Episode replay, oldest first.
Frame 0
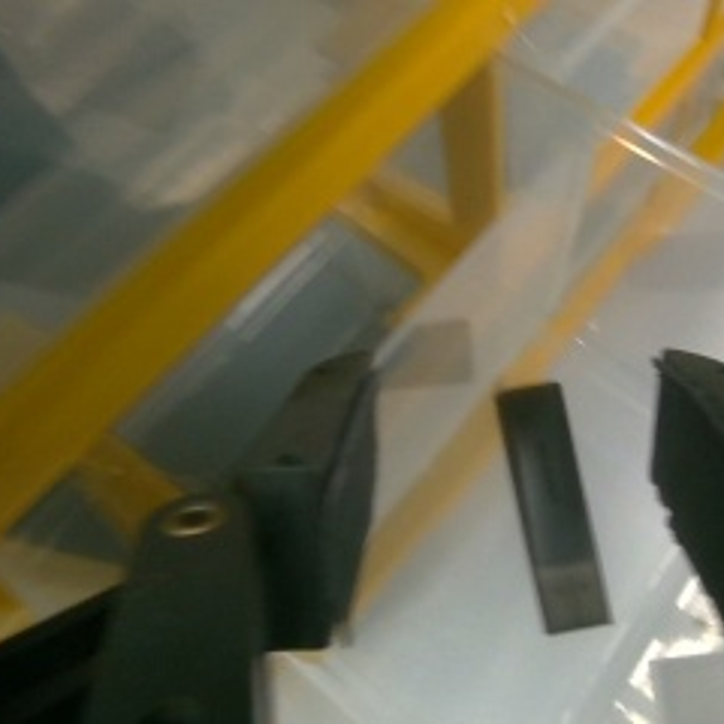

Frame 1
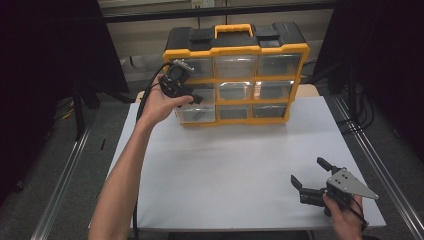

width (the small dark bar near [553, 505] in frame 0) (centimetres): 1.5
